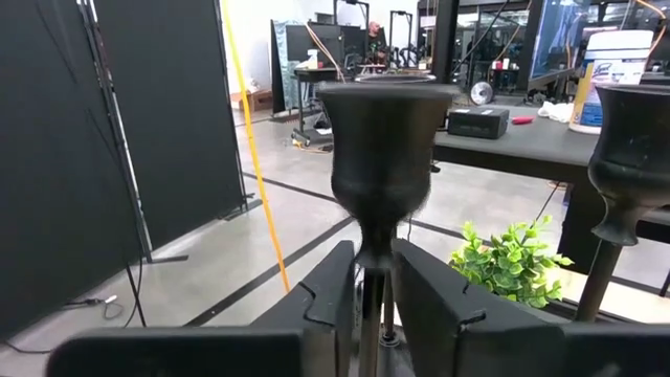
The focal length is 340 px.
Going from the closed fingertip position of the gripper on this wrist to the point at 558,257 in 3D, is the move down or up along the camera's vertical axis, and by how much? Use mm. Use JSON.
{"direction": "down", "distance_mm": 43}

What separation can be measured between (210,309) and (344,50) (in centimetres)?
399.0

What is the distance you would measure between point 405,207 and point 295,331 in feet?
0.194

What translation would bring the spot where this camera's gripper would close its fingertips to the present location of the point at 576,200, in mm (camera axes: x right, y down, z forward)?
(457, -2, 547)

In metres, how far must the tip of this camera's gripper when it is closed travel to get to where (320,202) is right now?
2.612

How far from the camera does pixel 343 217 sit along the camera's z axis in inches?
97.13

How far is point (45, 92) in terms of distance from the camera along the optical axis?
1493mm

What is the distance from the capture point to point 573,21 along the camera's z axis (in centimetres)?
74.0

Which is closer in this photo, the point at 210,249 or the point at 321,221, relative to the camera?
the point at 210,249

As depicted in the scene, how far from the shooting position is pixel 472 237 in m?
0.350

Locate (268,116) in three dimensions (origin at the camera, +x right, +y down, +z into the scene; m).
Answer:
(-1.074, -1.164, 5.261)

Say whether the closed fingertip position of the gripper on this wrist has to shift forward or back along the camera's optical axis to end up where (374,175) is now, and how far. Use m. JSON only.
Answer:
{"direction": "back", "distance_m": 0.024}

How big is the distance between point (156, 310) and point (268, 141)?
10.095ft

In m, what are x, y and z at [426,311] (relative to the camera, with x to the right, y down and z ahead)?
(0.019, 0.026, 0.073)

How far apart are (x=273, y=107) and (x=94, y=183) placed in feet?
11.978

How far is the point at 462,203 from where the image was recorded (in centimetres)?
264.5

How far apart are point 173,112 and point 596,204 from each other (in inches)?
83.31

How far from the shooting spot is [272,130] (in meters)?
5.032

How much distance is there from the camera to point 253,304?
5.450 feet

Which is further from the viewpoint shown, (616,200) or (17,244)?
(17,244)

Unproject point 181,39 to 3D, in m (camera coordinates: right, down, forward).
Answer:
(-0.942, -0.920, 2.029)

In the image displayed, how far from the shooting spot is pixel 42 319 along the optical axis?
1.595 metres

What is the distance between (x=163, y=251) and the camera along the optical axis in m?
2.132

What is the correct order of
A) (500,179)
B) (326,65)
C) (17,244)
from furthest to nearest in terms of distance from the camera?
(326,65) → (500,179) → (17,244)

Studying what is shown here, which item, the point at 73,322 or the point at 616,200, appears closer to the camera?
the point at 616,200

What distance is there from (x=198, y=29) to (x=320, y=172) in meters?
1.646

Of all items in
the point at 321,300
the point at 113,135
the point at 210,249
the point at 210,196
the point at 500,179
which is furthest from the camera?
the point at 500,179
